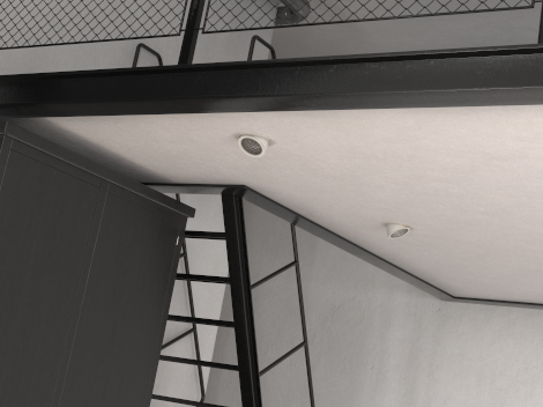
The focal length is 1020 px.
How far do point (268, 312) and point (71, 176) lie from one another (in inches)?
154

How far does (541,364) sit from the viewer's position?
714 centimetres

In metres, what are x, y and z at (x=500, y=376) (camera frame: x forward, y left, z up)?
(7.27, -1.60, -1.20)

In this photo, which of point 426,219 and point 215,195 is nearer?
point 426,219

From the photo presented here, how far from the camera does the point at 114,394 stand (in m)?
5.06

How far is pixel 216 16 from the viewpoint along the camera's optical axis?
6672mm

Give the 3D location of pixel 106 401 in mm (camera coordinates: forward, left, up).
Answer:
(5014, 791, -948)

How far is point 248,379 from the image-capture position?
5.55 metres

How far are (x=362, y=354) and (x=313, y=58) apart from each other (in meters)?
4.58

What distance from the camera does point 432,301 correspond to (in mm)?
7690

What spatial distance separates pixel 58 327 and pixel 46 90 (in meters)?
1.09

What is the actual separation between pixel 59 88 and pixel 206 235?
56.3 inches

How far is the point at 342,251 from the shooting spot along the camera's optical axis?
26.9 ft

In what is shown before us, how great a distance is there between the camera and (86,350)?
488 centimetres

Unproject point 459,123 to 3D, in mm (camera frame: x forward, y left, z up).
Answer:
(3663, -674, 288)

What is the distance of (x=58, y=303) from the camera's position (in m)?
4.72

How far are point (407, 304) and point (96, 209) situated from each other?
3511 millimetres

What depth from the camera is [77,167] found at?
4791 mm

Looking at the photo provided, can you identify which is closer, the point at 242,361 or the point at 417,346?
the point at 242,361

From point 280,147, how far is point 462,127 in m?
0.95

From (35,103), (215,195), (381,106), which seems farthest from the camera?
(215,195)

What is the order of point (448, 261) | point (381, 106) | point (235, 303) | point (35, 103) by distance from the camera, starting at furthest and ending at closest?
point (448, 261) → point (235, 303) → point (35, 103) → point (381, 106)

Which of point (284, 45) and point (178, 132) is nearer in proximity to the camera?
point (178, 132)
